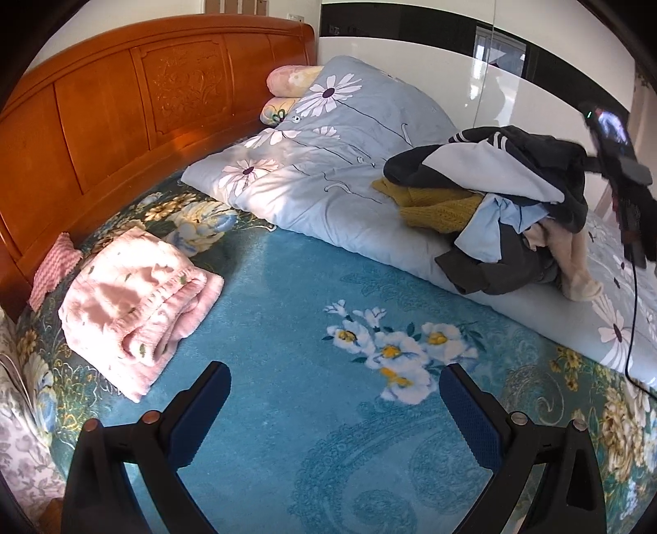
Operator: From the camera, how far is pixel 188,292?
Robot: Roughly 28.4 centimetres
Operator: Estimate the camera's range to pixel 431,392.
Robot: Roughly 28.0 centimetres
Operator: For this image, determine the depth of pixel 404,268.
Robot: Roughly 38.9 centimetres
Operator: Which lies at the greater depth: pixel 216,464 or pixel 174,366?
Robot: Pixel 174,366
